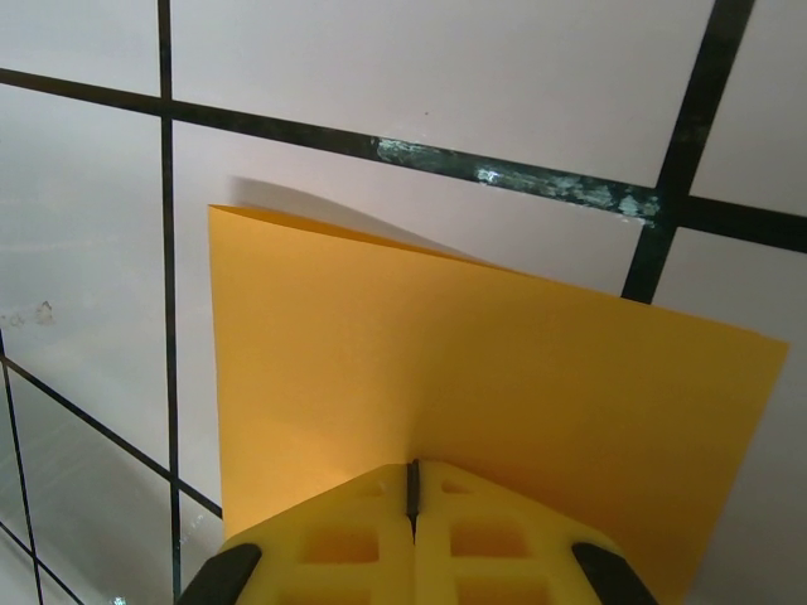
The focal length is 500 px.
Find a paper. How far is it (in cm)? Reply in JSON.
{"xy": [371, 352], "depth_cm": 8.9}
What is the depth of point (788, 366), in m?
0.06
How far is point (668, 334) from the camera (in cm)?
6.6
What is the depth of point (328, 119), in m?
0.09
